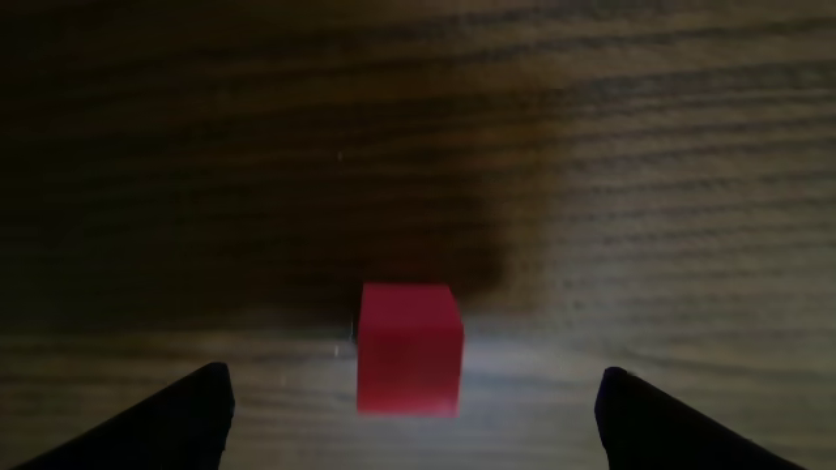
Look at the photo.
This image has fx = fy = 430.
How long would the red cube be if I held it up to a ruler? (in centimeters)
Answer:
3.6 centimetres or so.
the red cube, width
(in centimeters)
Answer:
About 2.5 centimetres.
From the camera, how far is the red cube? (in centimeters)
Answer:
I'd estimate 10.0 centimetres.
